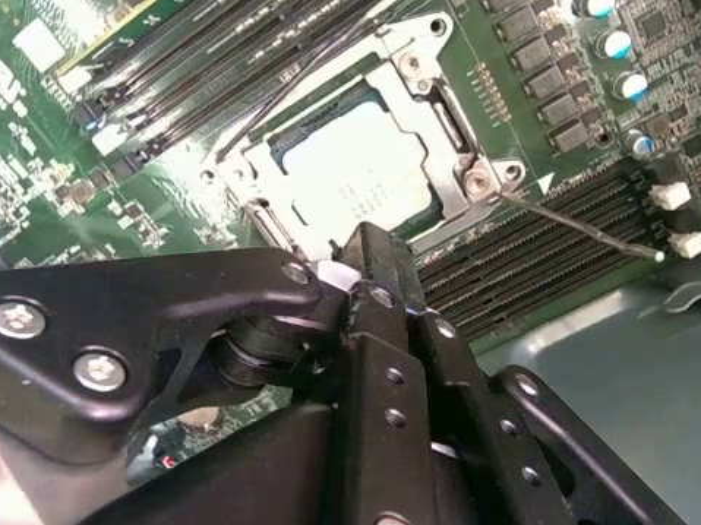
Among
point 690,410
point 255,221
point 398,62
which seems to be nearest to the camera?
point 690,410

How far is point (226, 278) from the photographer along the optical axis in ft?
0.328

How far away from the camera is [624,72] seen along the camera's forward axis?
0.648ft

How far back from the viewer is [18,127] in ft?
0.687

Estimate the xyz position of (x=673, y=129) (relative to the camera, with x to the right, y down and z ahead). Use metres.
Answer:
(0.112, -0.046, 0.204)

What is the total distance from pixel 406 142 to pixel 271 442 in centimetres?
14.5

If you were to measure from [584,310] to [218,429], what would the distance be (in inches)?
6.57

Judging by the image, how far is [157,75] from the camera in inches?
7.77

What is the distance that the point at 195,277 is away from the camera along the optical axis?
3.78 inches

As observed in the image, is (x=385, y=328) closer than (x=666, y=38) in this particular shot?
Yes

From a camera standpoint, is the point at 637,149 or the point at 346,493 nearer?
the point at 346,493

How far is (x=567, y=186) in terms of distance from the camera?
21.4 centimetres

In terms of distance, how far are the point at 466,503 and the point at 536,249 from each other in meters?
0.154

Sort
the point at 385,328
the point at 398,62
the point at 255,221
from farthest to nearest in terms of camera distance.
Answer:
the point at 255,221
the point at 398,62
the point at 385,328

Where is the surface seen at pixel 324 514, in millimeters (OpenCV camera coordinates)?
(-3, 30, 67)

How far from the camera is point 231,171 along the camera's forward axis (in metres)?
0.209

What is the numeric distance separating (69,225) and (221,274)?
15.3cm

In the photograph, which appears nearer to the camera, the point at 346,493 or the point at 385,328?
the point at 346,493

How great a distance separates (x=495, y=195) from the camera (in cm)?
21.3

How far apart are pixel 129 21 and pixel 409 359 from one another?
0.129m

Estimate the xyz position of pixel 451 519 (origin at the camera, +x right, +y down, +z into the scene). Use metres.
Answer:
(0.014, 0.035, 0.078)

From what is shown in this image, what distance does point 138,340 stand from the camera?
76 millimetres

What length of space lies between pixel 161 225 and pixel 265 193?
4.6 cm
